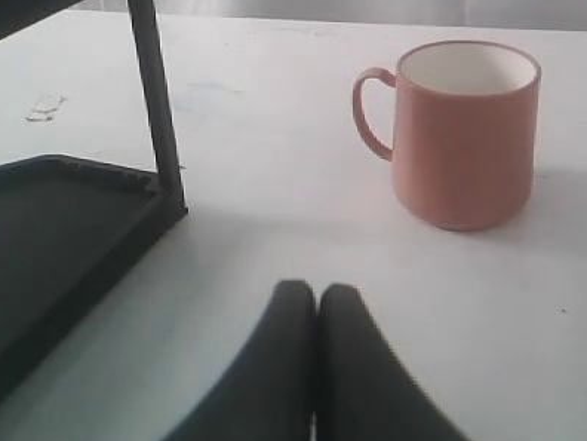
Looking at the mug, how wide is it?

11.1 cm

